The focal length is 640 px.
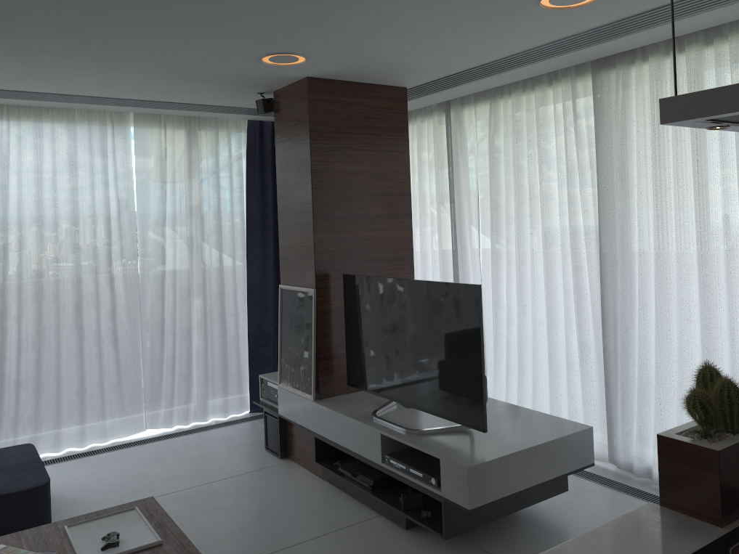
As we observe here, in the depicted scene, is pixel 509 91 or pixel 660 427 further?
pixel 509 91

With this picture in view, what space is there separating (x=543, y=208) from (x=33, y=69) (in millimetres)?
3273

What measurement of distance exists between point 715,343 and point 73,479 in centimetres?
402

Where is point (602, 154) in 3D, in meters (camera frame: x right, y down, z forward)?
(1.45, -0.76, 3.94)

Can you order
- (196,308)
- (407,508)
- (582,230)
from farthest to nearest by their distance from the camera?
(196,308) → (582,230) → (407,508)

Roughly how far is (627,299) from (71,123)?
13.4ft

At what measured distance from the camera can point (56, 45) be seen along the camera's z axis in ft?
10.2

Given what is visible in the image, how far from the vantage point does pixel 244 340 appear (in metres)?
5.68

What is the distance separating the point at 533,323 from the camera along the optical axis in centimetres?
456

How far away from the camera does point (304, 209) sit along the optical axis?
4127mm

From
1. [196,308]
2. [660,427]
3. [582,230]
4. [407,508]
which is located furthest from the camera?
[196,308]

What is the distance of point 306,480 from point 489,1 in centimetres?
303

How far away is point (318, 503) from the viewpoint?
3.83 meters

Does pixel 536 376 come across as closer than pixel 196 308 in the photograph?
Yes

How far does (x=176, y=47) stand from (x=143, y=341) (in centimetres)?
268

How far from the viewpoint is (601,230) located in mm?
4005

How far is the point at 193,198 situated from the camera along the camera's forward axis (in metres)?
5.33

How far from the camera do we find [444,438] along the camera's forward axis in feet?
10.9

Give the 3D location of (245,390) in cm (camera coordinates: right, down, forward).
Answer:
(-108, 99, 571)

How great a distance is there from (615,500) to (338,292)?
6.56 feet

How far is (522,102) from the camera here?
14.7ft

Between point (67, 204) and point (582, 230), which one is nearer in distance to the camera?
point (582, 230)

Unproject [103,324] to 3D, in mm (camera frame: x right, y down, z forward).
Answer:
(-2050, 365, 5002)
